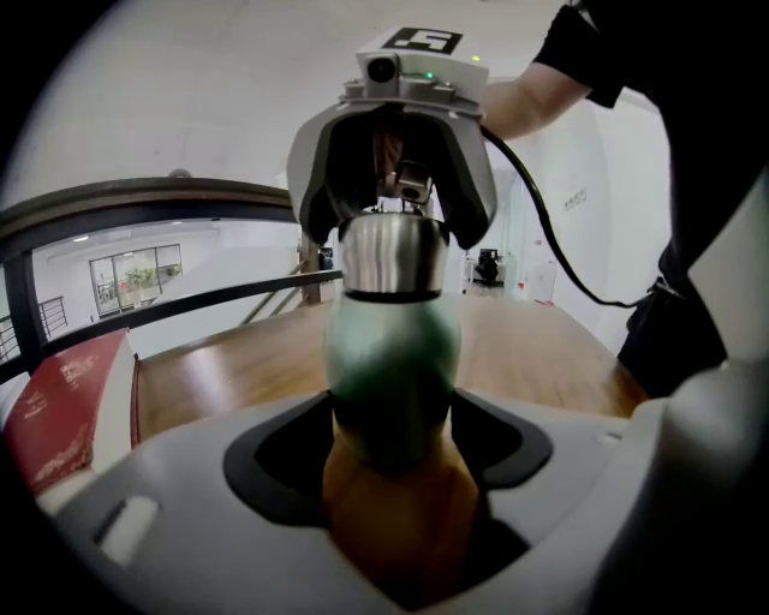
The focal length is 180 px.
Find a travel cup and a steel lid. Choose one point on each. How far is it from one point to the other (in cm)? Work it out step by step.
Travel cup: pixel (391, 350), depth ≈ 7.3 cm
Steel lid: pixel (391, 256), depth ≈ 7.1 cm
Difference across the image ≈ 3.8 cm
Depth difference = 7.3 − 7.1 = 0.2 cm
Distance = √(difference across the image² + depth difference²) = √(3.8² + 0.2²) = 3.8 cm
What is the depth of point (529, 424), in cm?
5.1
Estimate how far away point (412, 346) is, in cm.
7.3
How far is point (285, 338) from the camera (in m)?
0.243
